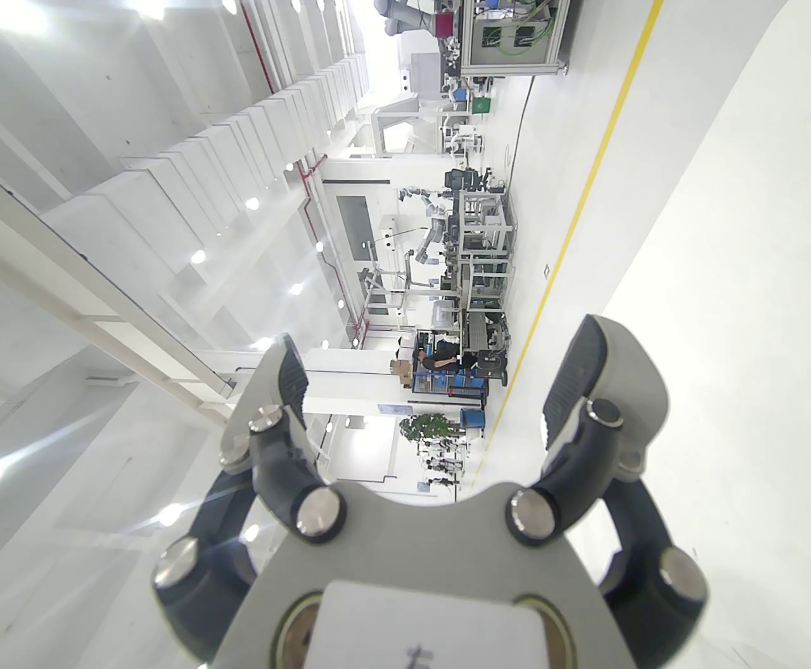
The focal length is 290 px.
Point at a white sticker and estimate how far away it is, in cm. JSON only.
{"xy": [364, 626], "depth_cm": 4.3}
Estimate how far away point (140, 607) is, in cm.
342.5
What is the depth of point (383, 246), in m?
6.219
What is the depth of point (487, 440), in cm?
555.1
